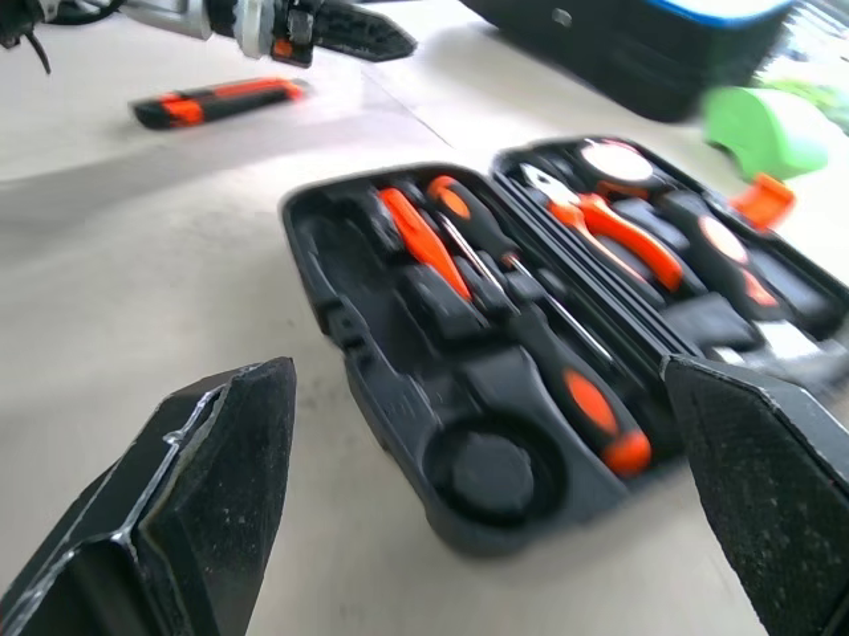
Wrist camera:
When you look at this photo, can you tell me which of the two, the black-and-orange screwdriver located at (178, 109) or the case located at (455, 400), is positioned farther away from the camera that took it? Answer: The black-and-orange screwdriver
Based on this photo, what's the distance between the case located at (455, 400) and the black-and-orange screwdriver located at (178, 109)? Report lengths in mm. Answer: 324 millimetres
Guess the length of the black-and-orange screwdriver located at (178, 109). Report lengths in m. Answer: 0.141 metres
